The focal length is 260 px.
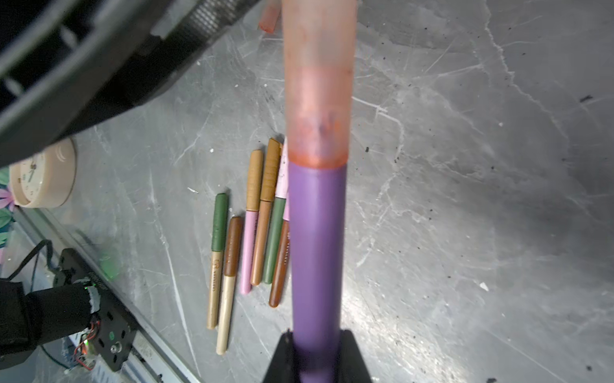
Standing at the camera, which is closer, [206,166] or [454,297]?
[454,297]

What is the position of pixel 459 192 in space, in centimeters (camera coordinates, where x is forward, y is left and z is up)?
(19.4, -11.3, -0.1)

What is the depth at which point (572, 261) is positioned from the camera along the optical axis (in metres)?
0.164

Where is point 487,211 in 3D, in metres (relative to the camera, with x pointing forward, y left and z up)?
(0.186, -0.129, -0.013)

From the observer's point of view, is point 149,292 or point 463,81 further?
point 149,292

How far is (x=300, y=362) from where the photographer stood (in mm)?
76

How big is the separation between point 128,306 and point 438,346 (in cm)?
38.1

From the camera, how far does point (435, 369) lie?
0.640 feet

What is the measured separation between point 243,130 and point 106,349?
1.109 feet

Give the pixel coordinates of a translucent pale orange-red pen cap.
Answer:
[316, 68]

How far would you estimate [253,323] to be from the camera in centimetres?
27.0

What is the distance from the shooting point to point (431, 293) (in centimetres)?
19.9

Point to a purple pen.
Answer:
(316, 251)

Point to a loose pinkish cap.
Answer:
(270, 18)

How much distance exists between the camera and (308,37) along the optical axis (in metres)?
0.051

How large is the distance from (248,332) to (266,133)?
19.3 cm

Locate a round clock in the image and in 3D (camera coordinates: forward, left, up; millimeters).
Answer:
(46,174), at (417, 398, 25)

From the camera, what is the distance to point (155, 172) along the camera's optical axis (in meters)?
0.353

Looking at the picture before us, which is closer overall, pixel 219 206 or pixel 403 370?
pixel 403 370

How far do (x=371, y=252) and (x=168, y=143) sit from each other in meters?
0.281

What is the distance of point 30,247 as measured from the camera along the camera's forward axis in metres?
0.485
